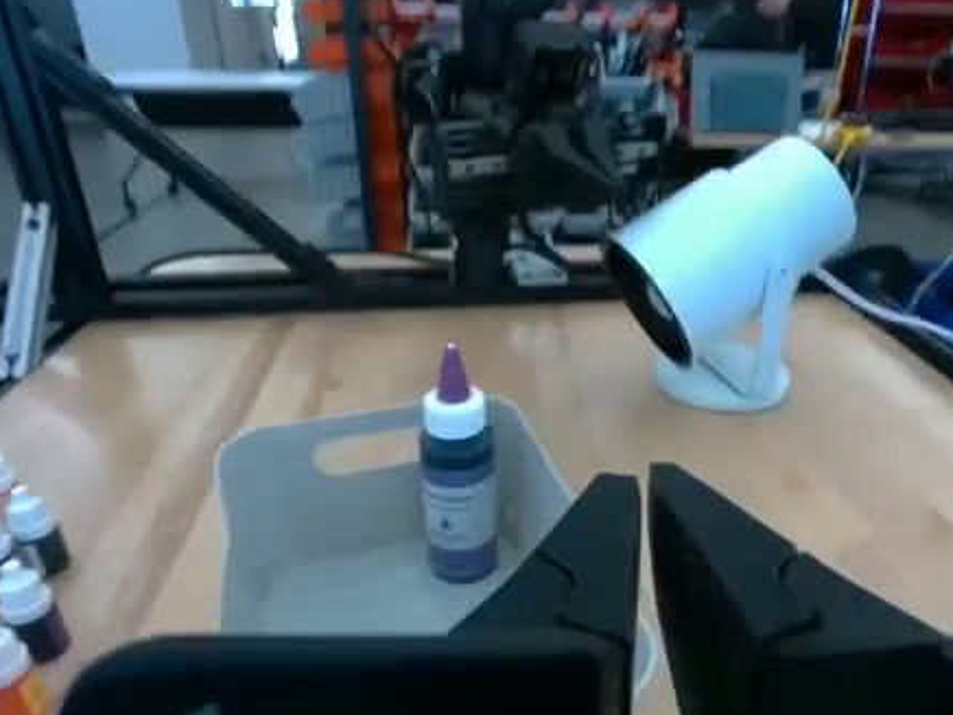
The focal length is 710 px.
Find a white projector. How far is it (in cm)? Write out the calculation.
Position in the image: (733, 248)
Opposite edges: (647, 334), (854, 234)
Span in the image = sqrt((854 - 647)**2 + (334 - 234)**2) = 230 px
Actual span ~ 15.9 cm
Depth = focal length * actual span / span in the image = 710 * 15.9 / 230 = 49.1 cm
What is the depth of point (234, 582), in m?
0.293
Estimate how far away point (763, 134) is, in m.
2.143
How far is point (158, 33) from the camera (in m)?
4.224
